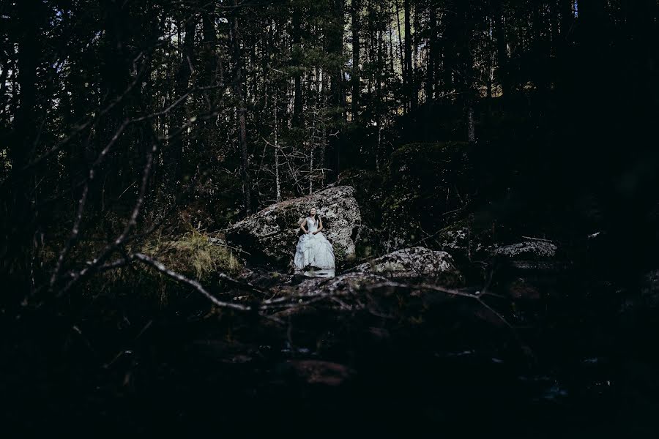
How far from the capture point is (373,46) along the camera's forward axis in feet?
77.8

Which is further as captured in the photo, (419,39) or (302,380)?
(419,39)

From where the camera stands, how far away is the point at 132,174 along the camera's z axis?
5.19m

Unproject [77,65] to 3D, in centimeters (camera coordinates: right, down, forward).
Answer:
(-180, -111, 310)

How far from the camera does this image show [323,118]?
15391 mm

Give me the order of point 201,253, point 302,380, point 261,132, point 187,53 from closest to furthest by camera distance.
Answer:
point 187,53 < point 302,380 < point 201,253 < point 261,132

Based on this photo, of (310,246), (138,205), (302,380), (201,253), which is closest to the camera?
(138,205)

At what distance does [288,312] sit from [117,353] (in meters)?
1.80

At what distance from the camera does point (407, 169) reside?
10.1m

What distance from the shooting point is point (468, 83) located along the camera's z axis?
14719 millimetres

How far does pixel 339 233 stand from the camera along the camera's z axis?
410 inches

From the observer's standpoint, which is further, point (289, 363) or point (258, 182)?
point (258, 182)

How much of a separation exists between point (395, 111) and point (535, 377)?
1844cm

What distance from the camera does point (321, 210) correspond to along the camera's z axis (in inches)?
413

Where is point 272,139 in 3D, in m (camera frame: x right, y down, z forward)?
(-2.06, -2.91, 15.68)

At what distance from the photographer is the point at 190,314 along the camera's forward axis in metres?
5.06

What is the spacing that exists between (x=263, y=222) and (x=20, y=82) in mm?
7448

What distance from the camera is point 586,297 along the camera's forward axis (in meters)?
3.71

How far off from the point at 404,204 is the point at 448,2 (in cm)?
1028

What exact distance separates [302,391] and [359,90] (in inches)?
763

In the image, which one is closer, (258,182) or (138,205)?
(138,205)

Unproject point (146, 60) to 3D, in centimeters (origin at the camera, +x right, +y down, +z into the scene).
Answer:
(-96, -84, 228)

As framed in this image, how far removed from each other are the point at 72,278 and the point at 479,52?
16259 millimetres
